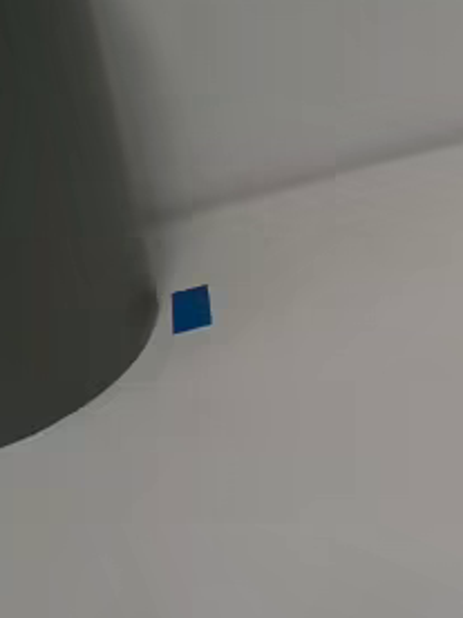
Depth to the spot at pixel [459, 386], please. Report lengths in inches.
13.2 in
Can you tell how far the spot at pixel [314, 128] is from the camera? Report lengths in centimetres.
50.2 cm
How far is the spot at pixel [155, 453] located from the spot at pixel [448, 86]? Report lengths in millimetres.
286 mm
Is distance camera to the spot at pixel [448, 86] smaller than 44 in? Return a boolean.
true
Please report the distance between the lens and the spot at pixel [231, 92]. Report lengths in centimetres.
48.2 cm
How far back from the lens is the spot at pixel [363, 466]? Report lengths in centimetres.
31.3 cm
